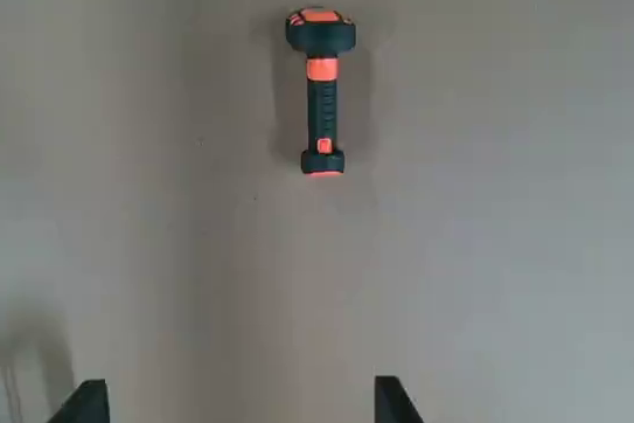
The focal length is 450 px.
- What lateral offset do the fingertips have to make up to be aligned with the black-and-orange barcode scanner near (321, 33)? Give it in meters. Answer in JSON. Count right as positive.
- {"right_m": 0.059}
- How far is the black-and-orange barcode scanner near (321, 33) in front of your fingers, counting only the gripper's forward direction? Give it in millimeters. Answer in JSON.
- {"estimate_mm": 323}
